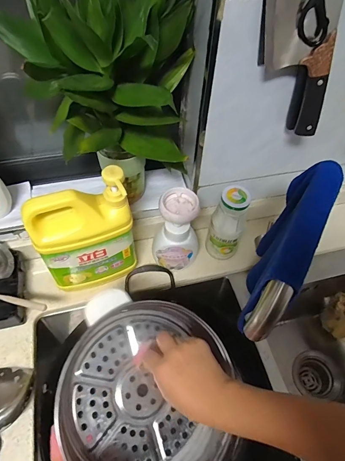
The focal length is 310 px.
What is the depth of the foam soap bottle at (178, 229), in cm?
55.3
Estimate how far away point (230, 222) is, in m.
0.544
